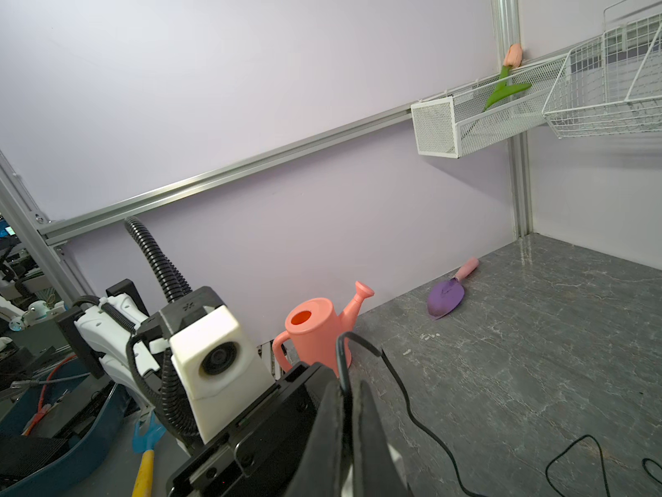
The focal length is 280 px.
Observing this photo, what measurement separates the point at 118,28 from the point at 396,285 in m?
0.73

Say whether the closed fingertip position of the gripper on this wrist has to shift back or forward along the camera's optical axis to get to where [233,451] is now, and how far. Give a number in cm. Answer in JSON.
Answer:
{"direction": "forward", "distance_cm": 7.1}

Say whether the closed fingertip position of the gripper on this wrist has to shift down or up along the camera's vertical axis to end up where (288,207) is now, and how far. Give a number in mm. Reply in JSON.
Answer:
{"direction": "up", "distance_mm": 133}

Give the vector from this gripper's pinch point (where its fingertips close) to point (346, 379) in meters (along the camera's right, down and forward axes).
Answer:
(0.002, -0.005, 0.001)

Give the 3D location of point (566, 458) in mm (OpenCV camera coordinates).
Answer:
(268, 223, 310)

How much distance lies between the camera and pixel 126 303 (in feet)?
1.28

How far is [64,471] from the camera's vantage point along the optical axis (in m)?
0.50

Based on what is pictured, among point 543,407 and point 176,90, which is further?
point 176,90

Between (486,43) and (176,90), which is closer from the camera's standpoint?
(176,90)

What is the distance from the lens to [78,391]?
2.218 feet

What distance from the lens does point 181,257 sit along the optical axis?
0.59 metres

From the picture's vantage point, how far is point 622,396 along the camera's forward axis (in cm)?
33.9

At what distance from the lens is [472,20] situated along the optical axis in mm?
589

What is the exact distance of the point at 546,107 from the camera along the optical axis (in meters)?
0.45

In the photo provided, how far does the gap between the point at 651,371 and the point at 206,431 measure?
0.53 metres

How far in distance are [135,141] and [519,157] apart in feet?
2.83

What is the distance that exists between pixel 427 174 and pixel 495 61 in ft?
0.95

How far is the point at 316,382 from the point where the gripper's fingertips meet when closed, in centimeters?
10.3

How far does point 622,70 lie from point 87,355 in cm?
94.0

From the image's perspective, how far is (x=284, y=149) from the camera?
56.0cm

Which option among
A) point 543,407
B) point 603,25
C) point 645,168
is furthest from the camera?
point 645,168

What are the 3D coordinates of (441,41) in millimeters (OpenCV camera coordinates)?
(245, -427, 587)

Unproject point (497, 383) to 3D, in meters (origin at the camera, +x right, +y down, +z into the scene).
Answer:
(0.250, 0.189, 0.411)

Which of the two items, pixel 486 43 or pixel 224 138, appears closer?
pixel 224 138

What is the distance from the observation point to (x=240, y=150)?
0.56m

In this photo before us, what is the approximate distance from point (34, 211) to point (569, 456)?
0.86 m

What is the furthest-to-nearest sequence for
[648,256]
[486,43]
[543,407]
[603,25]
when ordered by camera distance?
[486,43], [648,256], [603,25], [543,407]
